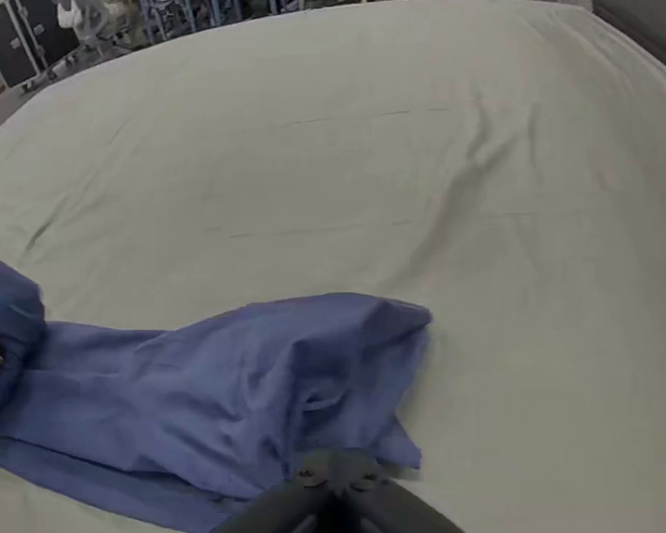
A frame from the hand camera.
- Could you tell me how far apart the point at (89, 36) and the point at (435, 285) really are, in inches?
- I'd say 163.3 in.
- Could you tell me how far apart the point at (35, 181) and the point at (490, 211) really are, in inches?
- I'd say 30.6 in.
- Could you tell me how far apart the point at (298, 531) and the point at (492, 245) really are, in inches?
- I'd say 12.1 in.
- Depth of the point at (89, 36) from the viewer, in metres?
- Estimated at 2.973 m.
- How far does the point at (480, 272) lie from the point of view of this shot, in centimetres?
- Roughly 32.1 cm from the viewpoint.
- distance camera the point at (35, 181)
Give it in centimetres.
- Somewhere near 63.9 cm.
